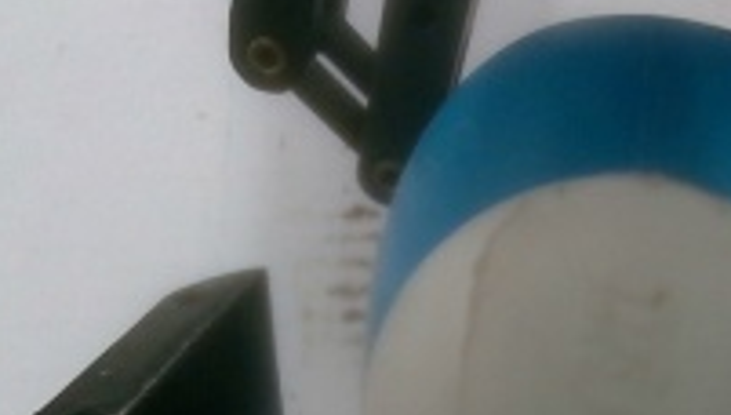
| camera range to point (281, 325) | 35.8 cm. |
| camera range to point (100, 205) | 38.4 cm. |
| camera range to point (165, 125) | 38.0 cm. |
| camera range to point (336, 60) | 9.3 cm. |
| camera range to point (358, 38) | 9.5 cm. |
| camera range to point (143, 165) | 38.1 cm. |
